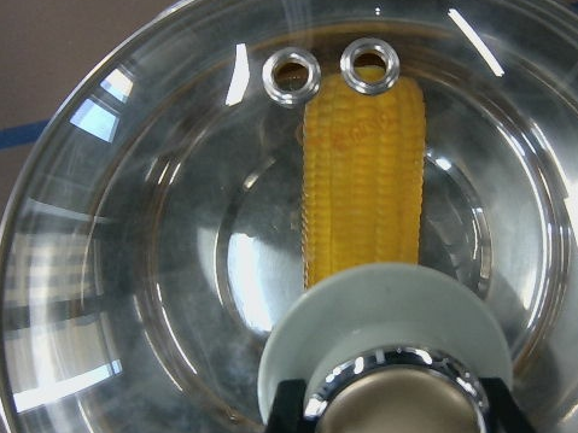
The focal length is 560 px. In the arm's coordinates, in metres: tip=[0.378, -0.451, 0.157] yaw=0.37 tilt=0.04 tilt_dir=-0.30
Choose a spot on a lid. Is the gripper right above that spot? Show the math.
Lid: pixel (147, 273)
Going straight down, the gripper lands at: (390, 409)
Gap right in the picture: about -0.092 m
Gap up in the picture: about 0.023 m
Picture right, in the arm's axes = (cos(yaw), sin(yaw)) = (cos(0.37), sin(0.37)) = (0.932, 0.362)
Picture up, in the arm's axes = (-sin(yaw), cos(yaw)) = (-0.362, 0.932)
Move = gap right * picture right + gap up * picture up = -0.092 * (0.932, 0.362) + 0.023 * (-0.362, 0.932) = (-0.094, -0.012) m
Target = tip + move = (0.378, -0.451) + (-0.094, -0.012) = (0.284, -0.463) m
Distance to move = sqrt((-0.094)^2 + (-0.012)^2) = 0.095 m
Lined up (within 0.02 m)? 0.095 >= 0.02, so no
